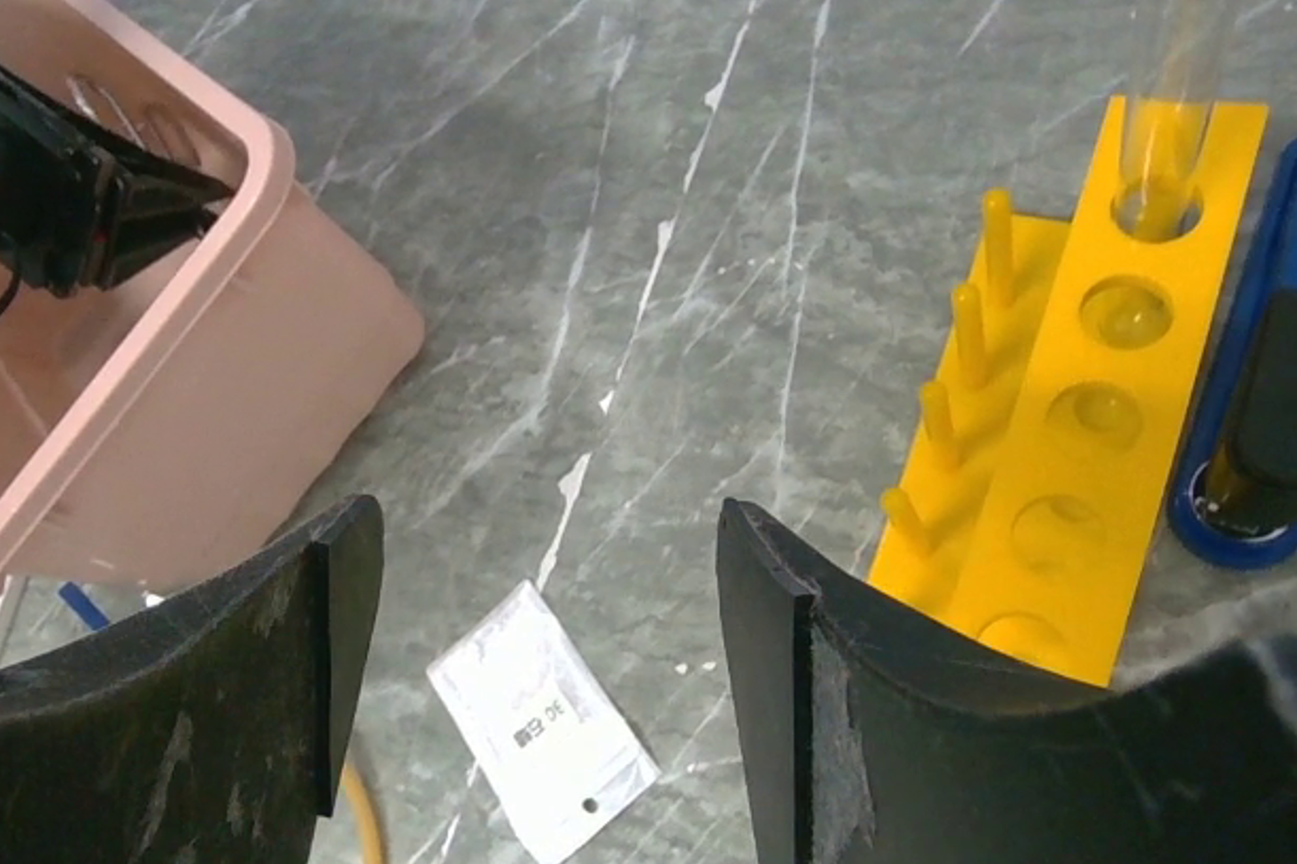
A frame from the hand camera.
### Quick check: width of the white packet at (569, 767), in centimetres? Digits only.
5.8

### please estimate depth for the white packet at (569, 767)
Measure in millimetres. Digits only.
350

